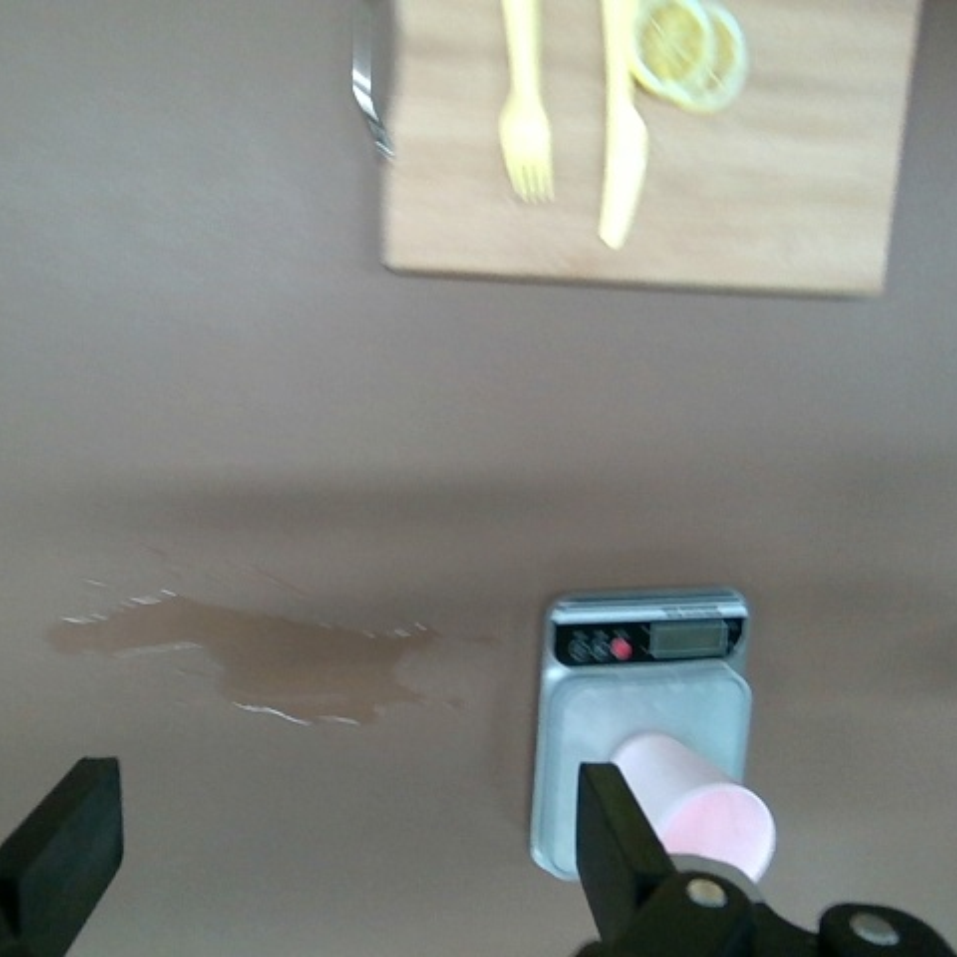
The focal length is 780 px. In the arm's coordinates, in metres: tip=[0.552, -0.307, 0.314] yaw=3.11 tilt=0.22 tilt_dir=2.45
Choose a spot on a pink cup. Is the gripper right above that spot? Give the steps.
Pink cup: pixel (702, 816)
Where the gripper would land: (291, 476)
Gap right in the picture ≈ 0.214 m
Gap up in the picture ≈ -0.183 m
Picture right, in the arm's axes = (cos(yaw), sin(yaw)) = (cos(3.11), sin(3.11)) = (-1.000, 0.032)
Picture up, in the arm's axes = (-sin(yaw), cos(yaw)) = (-0.032, -1.000)
Move = gap right × picture right + gap up × picture up = 0.214 × (-1.000, 0.032) + (-0.183) × (-0.032, -1.000) = (-0.208, 0.190) m
New position = tip + move = (0.552, -0.307) + (-0.208, 0.190) = (0.344, -0.117) m
Length of the move = √((-0.208)² + 0.190²) = 0.282 m
Lined up (within 0.02 m)? 0.282 ≥ 0.02, so no
